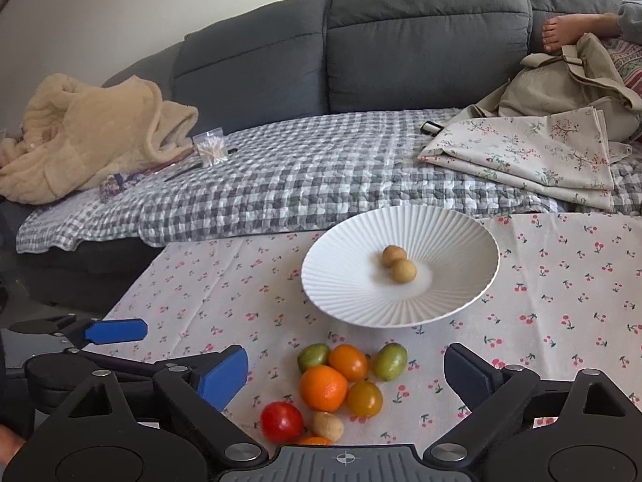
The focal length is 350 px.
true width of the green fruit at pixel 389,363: 3.4 cm
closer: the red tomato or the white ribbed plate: The red tomato
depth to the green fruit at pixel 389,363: 29.1 cm
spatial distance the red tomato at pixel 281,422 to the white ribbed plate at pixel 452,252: 26.3 cm
